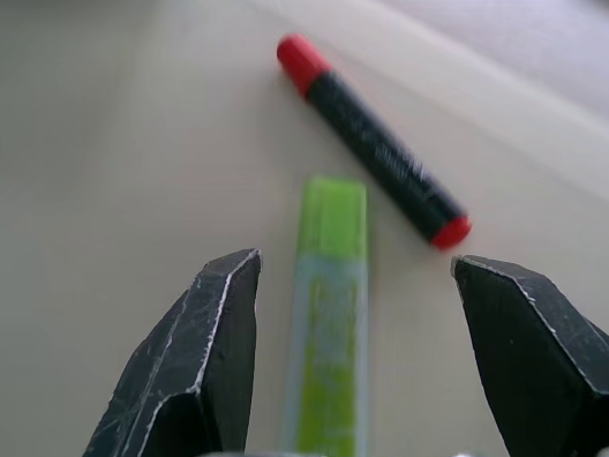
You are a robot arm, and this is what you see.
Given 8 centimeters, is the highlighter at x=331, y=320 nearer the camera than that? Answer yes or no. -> no
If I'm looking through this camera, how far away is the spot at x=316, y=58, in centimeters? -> 19.5 centimeters
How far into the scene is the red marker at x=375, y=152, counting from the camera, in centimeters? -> 17.7 centimeters
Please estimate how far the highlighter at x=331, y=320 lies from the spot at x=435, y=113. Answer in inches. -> 4.3 inches
